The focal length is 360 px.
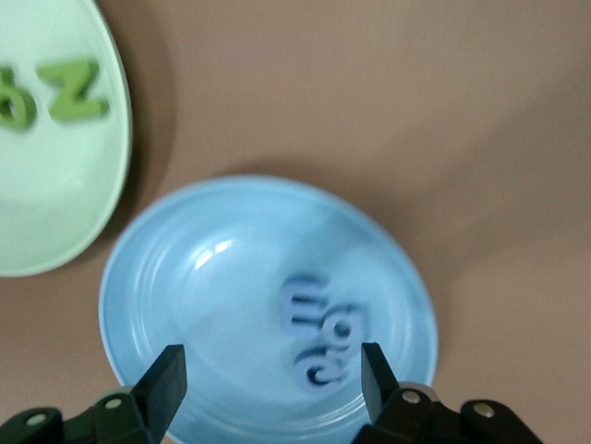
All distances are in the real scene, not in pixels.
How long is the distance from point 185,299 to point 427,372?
14.8 cm

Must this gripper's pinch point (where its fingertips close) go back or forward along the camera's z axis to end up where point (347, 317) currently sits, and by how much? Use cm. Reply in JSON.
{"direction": "forward", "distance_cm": 3.8}

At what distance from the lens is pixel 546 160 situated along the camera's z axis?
0.18m

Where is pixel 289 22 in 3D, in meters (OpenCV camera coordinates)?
(-0.004, -0.099, 0.175)

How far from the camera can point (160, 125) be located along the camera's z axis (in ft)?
0.66

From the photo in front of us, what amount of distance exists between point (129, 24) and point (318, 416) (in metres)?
0.26

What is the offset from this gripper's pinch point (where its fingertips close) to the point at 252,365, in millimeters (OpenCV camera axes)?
(-18, 33, 68)

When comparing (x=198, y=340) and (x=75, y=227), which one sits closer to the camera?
(x=75, y=227)

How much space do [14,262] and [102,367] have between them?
0.10 metres

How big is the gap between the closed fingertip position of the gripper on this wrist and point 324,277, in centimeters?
5.6

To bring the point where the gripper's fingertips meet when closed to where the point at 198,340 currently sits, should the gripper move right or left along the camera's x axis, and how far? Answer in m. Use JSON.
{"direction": "left", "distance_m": 0.054}

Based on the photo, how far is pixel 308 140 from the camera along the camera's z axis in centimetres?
19.1

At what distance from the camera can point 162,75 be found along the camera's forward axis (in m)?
0.19

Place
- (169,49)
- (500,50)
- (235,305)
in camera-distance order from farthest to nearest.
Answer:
1. (235,305)
2. (169,49)
3. (500,50)

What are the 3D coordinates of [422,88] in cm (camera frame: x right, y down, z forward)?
(6.2, -6.7, 17.5)

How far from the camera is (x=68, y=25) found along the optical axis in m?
0.19

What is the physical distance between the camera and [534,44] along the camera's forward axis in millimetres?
163

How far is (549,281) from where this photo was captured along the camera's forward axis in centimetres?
19.4

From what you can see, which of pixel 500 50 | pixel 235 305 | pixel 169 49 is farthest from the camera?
pixel 235 305

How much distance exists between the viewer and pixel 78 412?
0.28 m

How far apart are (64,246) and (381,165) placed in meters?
0.18

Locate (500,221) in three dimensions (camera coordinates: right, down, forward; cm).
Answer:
(10.8, -0.1, 18.9)

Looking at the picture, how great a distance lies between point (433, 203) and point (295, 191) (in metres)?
0.07

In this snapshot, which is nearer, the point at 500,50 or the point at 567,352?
the point at 500,50

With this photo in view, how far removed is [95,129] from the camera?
0.20m

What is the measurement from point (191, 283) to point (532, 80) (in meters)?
0.21

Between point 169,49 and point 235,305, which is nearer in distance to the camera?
point 169,49
